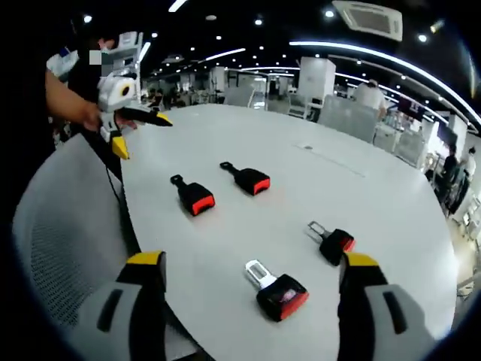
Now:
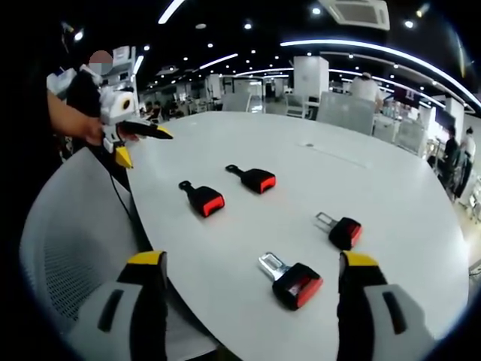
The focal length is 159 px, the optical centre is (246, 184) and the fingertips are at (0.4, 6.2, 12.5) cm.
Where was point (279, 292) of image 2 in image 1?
[263, 303]
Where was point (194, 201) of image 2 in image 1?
[184, 198]
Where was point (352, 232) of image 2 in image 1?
[344, 245]
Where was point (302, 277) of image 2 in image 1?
[288, 289]
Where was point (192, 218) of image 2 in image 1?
[181, 216]
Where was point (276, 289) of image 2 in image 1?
[260, 299]
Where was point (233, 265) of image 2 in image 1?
[219, 270]
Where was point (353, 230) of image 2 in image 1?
[346, 243]
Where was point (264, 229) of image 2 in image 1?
[253, 235]
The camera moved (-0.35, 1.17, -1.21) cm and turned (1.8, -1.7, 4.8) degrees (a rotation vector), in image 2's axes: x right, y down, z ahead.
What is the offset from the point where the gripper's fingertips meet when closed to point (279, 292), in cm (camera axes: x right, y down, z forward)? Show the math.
Match in image 1: (263, 303)
Lens distortion: too large to triangulate
Depth by eye ≈ 15.0 cm
Right of the camera ≈ 3.8 cm
Down from the camera ≈ 12.6 cm
Offset = (right, down, depth) − fingertips = (3.8, 12.6, 15.0) − (0.4, 6.2, 12.5) = (3.4, 6.4, 2.5) cm
Is that point where the fingertips would close? no
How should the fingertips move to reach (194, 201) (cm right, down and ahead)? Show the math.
Match in image 1: (184, 198)
Lens distortion: small
Corrected for the turn = (184, 198) rotated by (-1.8, 1.7, -4.8) degrees = (191, 208)
Parallax in y = 208 − 201 = 7 px, too small to triangulate
Depth by eye ≈ 28.4 cm
Right of the camera ≈ -9.6 cm
Down from the camera ≈ 3.3 cm
Offset = (right, down, depth) − fingertips = (-9.6, 3.3, 28.4) − (0.4, 6.2, 12.5) = (-10.0, -2.9, 15.9) cm
Is that point where the fingertips would close? no
